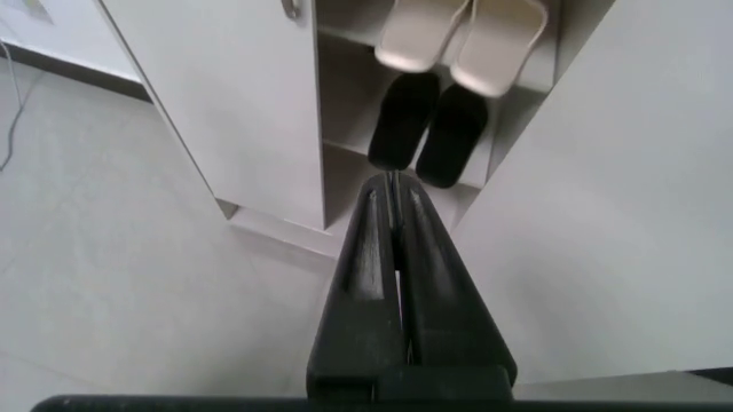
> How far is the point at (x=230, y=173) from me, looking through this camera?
roughly 778 millimetres
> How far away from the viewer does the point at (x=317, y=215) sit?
roughly 805 millimetres
